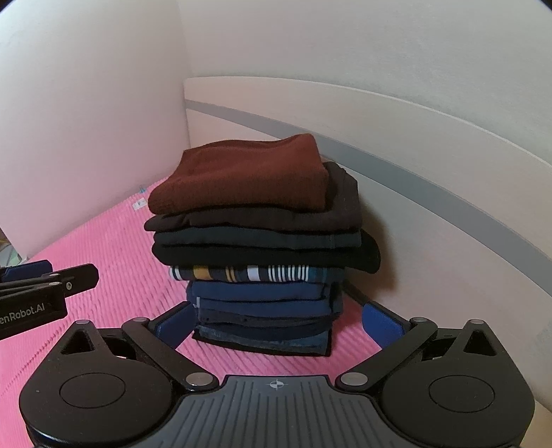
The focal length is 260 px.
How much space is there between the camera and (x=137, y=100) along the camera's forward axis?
101.7 cm

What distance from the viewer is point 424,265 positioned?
43.6 cm

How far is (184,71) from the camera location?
106.5 cm

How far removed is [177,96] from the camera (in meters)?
1.125

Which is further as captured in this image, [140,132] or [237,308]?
[140,132]

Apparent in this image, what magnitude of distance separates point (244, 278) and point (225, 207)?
0.127 metres

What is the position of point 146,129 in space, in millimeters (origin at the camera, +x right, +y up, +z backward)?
(-634, 475, -1125)

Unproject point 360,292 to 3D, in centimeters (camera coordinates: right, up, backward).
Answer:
(21.2, -17.1, -62.0)

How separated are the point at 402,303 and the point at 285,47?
69.8 centimetres

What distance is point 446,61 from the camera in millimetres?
297

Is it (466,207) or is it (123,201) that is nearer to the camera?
(466,207)

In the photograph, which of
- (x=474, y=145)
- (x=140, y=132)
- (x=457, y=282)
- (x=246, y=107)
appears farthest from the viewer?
(x=140, y=132)

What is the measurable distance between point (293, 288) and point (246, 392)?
0.367 meters

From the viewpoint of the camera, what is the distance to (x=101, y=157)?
1.048 meters

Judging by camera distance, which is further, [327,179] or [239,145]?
[239,145]

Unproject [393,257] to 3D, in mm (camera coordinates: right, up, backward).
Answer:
(240, -65, -496)

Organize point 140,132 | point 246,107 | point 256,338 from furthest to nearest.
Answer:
point 140,132
point 246,107
point 256,338

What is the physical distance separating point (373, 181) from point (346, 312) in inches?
12.29

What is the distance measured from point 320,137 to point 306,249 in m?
0.283

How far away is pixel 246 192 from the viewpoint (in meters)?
0.329

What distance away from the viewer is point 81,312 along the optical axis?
669mm

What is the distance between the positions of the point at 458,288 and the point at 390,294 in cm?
18.5

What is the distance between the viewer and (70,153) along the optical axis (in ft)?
3.054
